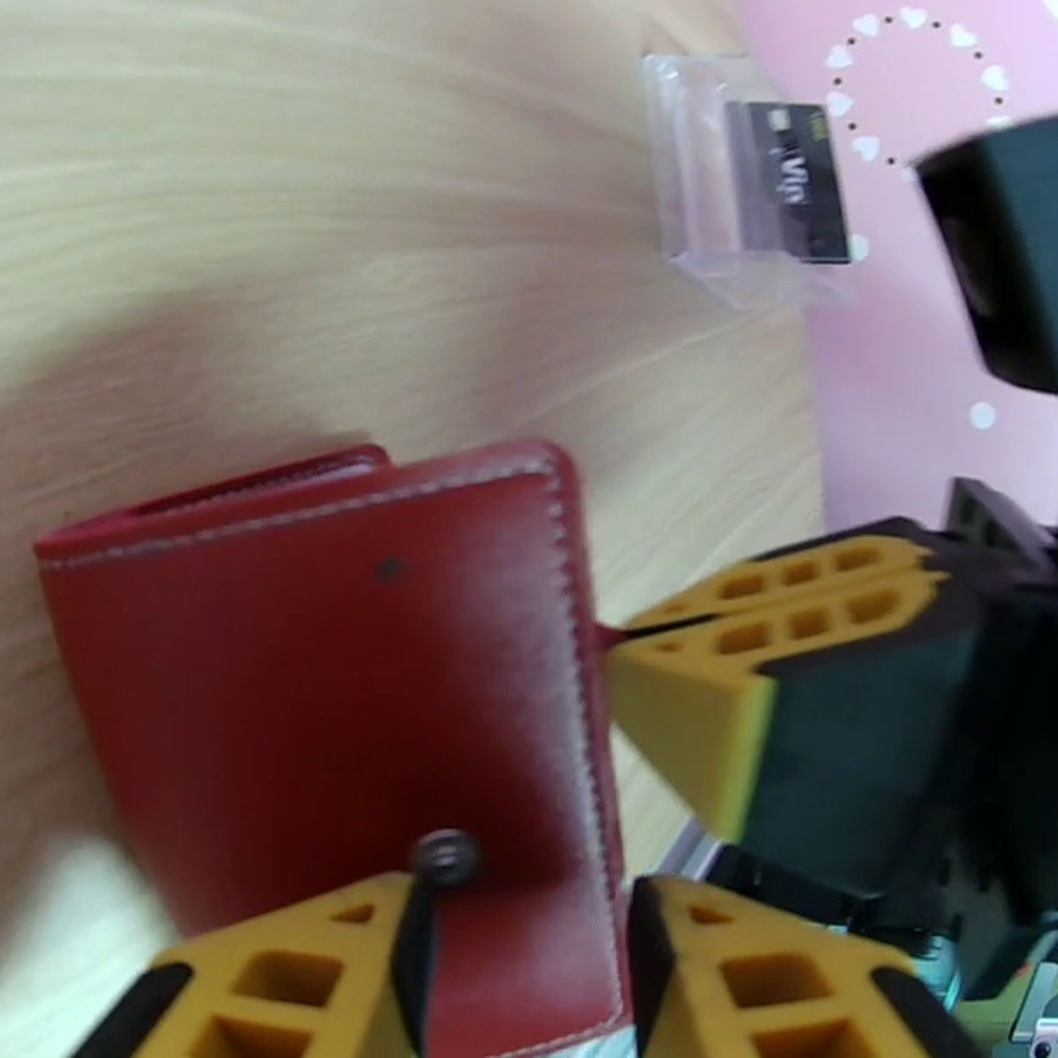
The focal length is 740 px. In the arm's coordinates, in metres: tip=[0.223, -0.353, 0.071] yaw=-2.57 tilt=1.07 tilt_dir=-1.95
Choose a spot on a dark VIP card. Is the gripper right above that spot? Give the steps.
Dark VIP card: at (780, 141)
Spot straight below the gripper: (490, 891)
Gap right in the image ≈ 0.219 m
Gap up in the image ≈ 0.248 m
Image right, in the arm's axes = (cos(yaw), sin(yaw)) = (cos(-2.57), sin(-2.57)) = (-0.841, -0.541)
Image up, in the arm's axes = (-sin(yaw), cos(yaw)) = (0.541, -0.841)
Move = gap right · image right + gap up · image up = 0.219 · (-0.841, -0.541) + 0.248 · (0.541, -0.841) = (-0.050, -0.327) m
Goal = tip + move = (0.223, -0.353) + (-0.050, -0.327) = (0.173, -0.680) m
Distance to move = √((-0.050)² + (-0.327)²) = 0.331 m
Lined up (within 0.02 m)? 0.331 ≥ 0.02, so no
